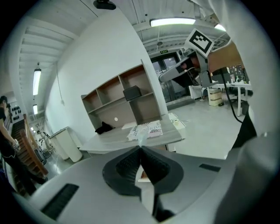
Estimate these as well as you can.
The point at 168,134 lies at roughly 388 mm from the camera.
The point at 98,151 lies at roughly 463 mm from the camera.
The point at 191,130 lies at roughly 1193 mm from the camera.
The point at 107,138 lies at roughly 659 mm from the camera.
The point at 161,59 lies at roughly 2683 mm from the camera.
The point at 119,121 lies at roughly 887 mm from the camera.
